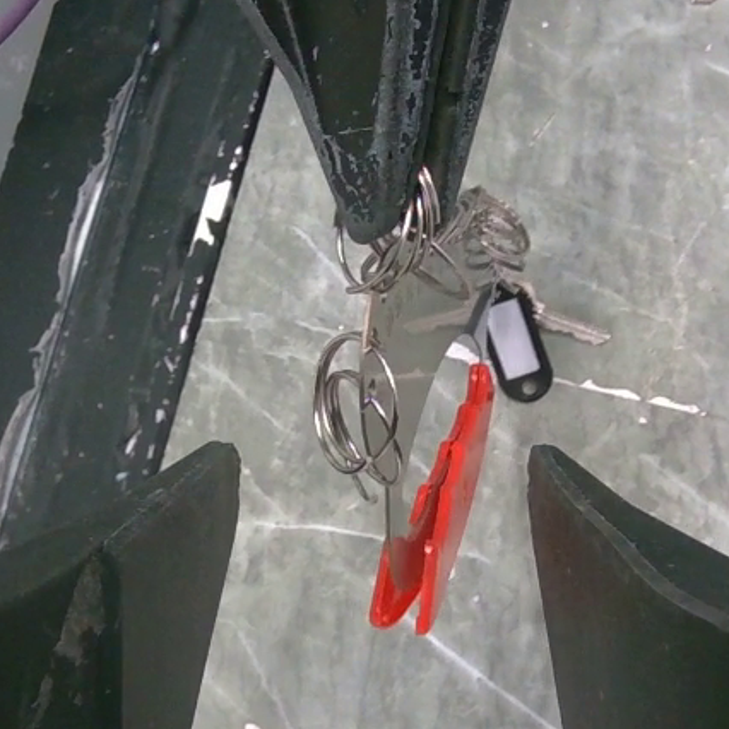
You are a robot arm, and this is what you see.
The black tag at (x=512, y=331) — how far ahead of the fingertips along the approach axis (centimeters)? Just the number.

12.3

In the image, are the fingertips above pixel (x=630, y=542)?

yes

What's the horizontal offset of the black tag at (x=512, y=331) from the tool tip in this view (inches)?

right: 1.9

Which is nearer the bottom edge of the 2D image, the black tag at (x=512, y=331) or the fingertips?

the fingertips

